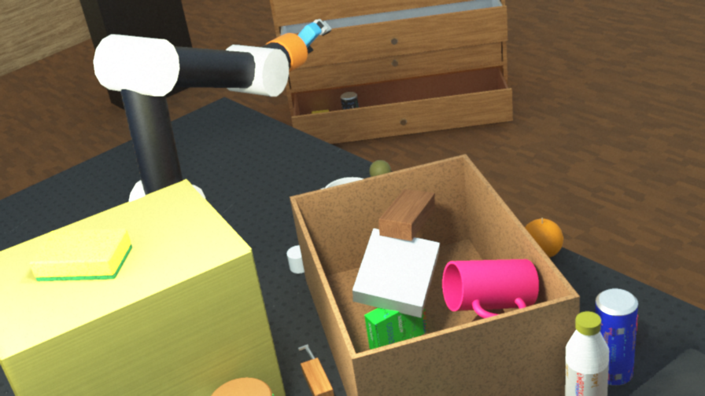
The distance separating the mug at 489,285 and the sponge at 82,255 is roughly 52 centimetres.
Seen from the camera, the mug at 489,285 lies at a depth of 114 centimetres.
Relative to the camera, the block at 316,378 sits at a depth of 123 centimetres.
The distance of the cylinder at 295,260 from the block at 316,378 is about 28 centimetres.
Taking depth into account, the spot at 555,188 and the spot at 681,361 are 173 centimetres apart.
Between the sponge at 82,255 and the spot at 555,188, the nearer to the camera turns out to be the sponge at 82,255.
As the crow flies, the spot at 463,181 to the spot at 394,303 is 29 centimetres.
